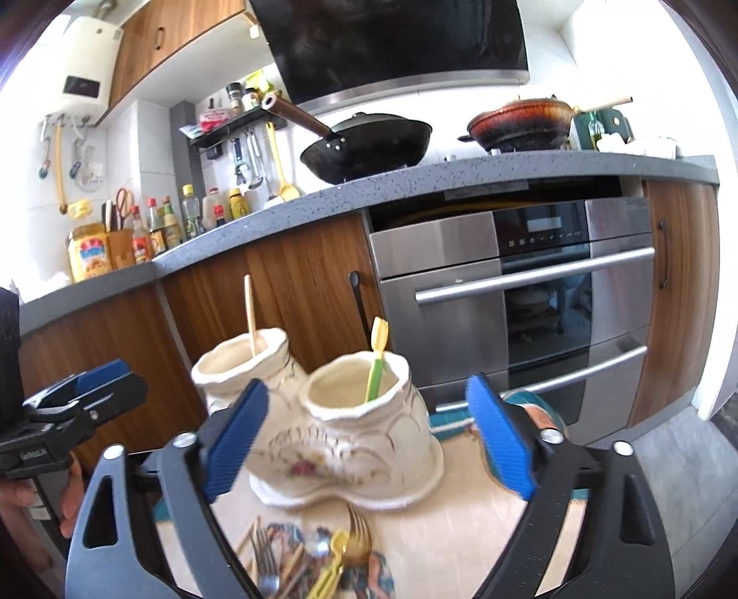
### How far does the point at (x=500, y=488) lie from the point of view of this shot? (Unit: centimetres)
That's 17.5 cm.

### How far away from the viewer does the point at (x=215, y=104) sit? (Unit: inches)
33.6 in.

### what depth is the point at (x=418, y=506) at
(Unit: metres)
I'd estimate 0.184 m.

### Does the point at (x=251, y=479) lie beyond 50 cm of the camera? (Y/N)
N

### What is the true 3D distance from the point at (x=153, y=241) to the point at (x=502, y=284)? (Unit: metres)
That's roughly 0.921 m.

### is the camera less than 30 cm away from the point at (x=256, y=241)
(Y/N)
N

